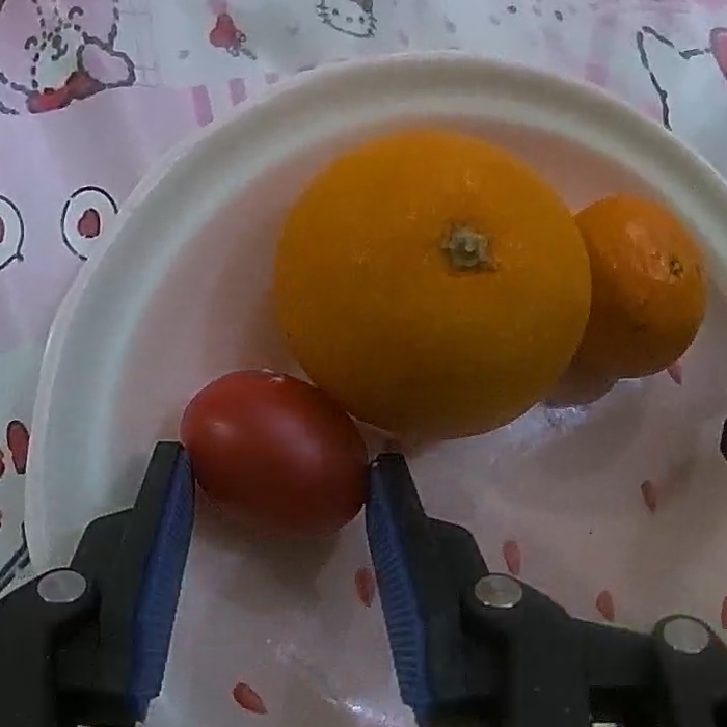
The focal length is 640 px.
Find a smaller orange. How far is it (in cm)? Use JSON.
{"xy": [641, 300], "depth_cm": 12.3}
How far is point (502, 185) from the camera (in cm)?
10.8
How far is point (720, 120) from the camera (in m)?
0.163
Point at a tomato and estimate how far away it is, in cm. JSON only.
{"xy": [275, 452], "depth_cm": 11.3}
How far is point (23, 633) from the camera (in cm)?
6.7
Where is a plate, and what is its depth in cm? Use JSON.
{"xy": [107, 305], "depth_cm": 12.4}
